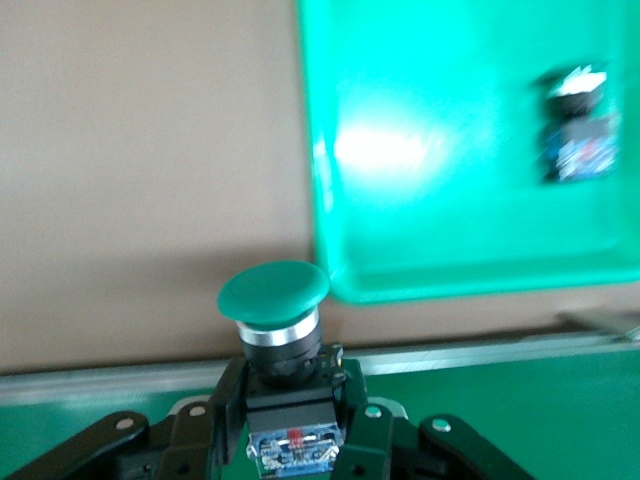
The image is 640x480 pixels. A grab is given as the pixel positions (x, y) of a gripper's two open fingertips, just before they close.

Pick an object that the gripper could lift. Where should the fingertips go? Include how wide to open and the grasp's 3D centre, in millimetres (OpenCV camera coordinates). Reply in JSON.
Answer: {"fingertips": [[513, 143], [619, 121]], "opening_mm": 80, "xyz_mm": [178, -80, 280]}

